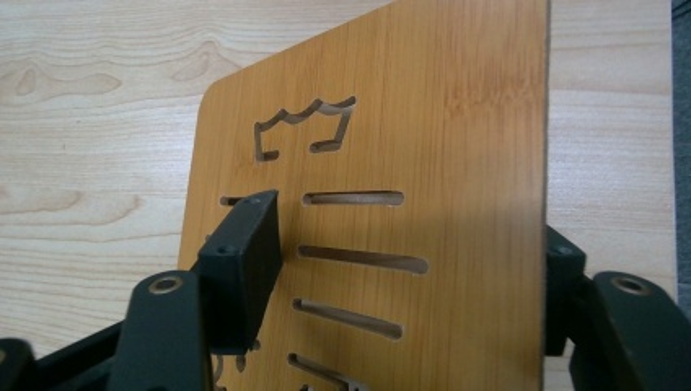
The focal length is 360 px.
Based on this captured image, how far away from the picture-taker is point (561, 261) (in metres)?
0.07

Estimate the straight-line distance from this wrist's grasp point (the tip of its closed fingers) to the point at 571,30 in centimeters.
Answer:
10.8

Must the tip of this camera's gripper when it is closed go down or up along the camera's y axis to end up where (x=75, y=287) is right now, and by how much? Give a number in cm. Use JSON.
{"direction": "down", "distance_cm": 3.7}

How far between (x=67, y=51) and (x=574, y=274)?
24.0cm

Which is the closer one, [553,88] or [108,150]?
[553,88]

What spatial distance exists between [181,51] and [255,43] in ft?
0.12

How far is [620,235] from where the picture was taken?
4.91 inches

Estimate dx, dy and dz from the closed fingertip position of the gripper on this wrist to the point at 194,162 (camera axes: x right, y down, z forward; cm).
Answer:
(-7.4, -2.1, 4.1)

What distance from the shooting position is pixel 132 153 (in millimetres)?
168

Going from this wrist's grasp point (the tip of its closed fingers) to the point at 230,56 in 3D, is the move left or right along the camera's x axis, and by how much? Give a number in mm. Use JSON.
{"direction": "left", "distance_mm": 62}

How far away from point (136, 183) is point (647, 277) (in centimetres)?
21.0

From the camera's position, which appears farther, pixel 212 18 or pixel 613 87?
pixel 212 18

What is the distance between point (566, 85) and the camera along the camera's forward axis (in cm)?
13.4

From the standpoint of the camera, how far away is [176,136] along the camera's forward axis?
0.16 m

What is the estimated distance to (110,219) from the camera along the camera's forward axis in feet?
0.54

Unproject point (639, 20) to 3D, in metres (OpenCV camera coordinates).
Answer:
(0.110, -0.065, 0.132)

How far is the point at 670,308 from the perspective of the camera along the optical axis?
60mm

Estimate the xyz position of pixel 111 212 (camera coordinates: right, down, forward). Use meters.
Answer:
(-0.110, 0.008, 0.166)

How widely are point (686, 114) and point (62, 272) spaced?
0.921ft

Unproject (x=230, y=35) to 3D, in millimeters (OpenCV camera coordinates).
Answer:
(-54, -75, 166)

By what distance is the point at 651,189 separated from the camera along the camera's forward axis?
0.408 ft

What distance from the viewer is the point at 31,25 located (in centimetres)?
19.1

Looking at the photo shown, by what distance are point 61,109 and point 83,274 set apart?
0.280 ft

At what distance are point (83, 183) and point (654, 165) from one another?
0.793ft

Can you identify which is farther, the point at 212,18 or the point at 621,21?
the point at 212,18
